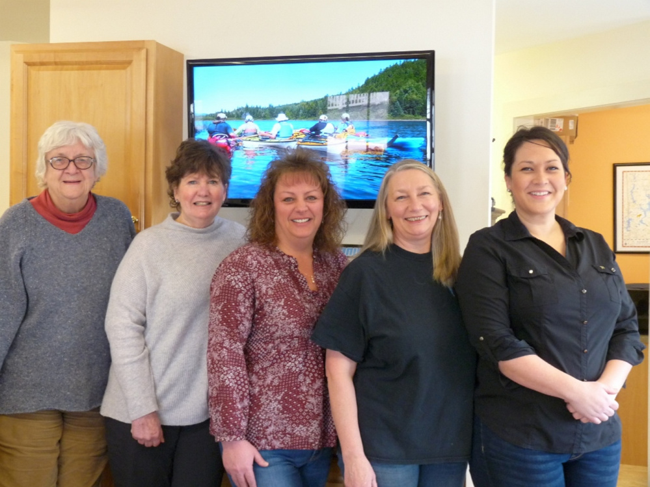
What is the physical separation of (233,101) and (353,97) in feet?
1.86

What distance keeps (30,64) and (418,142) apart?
1812 millimetres

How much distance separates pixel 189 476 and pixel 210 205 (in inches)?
32.8

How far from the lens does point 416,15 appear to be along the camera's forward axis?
2.83 meters

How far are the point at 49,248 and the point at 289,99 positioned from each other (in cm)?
129

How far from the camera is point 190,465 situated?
1880 mm

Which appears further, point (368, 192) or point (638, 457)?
point (638, 457)

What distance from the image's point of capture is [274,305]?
1.69m

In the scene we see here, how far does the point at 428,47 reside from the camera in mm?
2816

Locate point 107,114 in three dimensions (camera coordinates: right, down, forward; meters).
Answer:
(-0.99, -0.59, 2.82)

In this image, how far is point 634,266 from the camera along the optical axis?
5.71 m

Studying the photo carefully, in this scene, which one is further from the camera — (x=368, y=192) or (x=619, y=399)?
(x=619, y=399)

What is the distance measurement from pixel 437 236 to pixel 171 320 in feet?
2.73

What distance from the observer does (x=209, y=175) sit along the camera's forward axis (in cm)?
200

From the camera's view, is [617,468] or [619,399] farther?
[619,399]

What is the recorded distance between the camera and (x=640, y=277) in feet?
18.7

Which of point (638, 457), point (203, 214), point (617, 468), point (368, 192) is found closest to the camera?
point (617, 468)

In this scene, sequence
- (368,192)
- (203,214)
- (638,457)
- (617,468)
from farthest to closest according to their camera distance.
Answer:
(638,457) → (368,192) → (203,214) → (617,468)

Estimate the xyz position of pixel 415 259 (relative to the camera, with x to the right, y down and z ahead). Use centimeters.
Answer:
(25, 4, 170)

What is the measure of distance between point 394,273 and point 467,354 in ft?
0.95

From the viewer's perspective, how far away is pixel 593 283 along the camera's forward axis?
161 centimetres

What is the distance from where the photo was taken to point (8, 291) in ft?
6.43

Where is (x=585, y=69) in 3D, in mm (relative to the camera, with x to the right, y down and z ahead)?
(1852, -1241, 4426)
